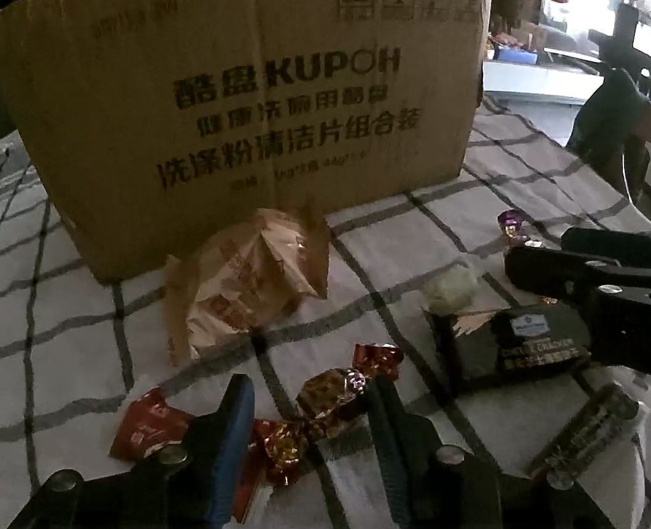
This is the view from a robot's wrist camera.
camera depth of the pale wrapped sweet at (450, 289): 16 centimetres.
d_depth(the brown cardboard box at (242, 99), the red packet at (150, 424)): 3 centimetres.
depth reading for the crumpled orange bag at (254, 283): 14 centimetres.
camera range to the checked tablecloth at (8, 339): 15 centimetres.
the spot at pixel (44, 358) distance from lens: 14 centimetres.
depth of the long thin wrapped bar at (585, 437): 10 centimetres.
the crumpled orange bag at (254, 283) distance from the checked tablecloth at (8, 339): 15 centimetres.
